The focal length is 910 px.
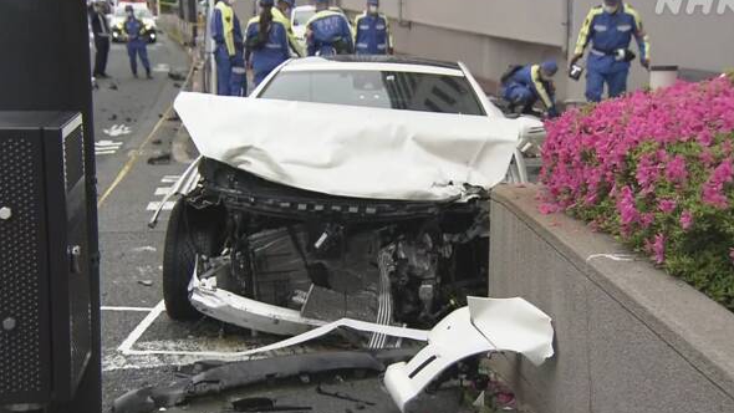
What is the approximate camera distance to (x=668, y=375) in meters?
2.69

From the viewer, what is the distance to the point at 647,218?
3244 millimetres

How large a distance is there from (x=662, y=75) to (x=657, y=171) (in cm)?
586

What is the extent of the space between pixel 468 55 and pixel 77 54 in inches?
734

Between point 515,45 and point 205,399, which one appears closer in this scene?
point 205,399

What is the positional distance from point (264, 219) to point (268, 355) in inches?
30.1

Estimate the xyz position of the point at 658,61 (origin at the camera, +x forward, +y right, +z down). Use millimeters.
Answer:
(13541, 4348, -2161)

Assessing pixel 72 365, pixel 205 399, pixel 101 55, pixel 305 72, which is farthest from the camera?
pixel 101 55

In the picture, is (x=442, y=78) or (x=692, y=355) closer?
(x=692, y=355)

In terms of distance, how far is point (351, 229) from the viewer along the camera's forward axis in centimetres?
492

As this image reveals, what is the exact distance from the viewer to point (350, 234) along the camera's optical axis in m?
4.93

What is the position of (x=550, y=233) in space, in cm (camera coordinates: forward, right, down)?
(375, 76, 11)

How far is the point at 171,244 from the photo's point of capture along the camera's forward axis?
520 centimetres

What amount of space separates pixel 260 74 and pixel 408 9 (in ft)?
40.3

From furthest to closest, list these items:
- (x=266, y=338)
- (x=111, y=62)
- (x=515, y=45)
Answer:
(x=111, y=62) → (x=515, y=45) → (x=266, y=338)

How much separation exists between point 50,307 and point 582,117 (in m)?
2.82

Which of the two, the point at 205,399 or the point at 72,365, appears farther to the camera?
the point at 205,399

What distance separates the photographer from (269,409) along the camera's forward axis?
4070 millimetres

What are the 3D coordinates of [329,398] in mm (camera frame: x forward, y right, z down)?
(4260, -179, 905)

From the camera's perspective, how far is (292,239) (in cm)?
501

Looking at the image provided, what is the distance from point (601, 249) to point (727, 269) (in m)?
0.55

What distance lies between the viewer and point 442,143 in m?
5.15

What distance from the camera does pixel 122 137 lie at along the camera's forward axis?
43.5 ft
